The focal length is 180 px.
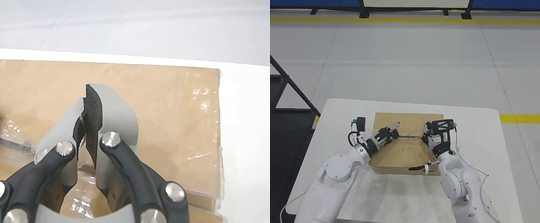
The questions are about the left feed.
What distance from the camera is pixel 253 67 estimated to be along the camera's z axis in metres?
0.370

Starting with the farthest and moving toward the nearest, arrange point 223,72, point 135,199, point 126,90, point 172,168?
1. point 223,72
2. point 126,90
3. point 172,168
4. point 135,199

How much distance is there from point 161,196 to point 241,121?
0.302m

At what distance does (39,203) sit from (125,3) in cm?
165.4

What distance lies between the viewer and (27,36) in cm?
139.9

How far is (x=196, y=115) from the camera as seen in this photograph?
0.547 feet

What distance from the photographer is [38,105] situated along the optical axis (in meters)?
0.191

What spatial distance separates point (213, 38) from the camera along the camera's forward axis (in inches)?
46.83

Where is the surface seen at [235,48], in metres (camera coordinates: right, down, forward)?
(0.573, -0.352, 1.140)

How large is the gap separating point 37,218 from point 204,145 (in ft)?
0.410

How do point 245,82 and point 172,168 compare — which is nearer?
point 172,168

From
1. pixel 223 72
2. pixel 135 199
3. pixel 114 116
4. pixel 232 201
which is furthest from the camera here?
pixel 223 72

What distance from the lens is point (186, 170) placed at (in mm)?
146

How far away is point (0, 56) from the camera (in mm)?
501

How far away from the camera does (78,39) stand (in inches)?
51.53

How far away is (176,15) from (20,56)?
1.164m

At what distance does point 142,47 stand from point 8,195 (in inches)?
48.68

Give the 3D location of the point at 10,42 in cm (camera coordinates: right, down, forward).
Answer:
(-108.9, -58.7, 139.5)

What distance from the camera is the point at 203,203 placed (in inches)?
5.35

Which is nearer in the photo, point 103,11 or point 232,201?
point 232,201

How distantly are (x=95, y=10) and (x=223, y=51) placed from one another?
1.014 metres

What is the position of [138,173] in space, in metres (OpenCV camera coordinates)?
(0.001, 0.023, 0.073)

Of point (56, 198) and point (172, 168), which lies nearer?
point (56, 198)
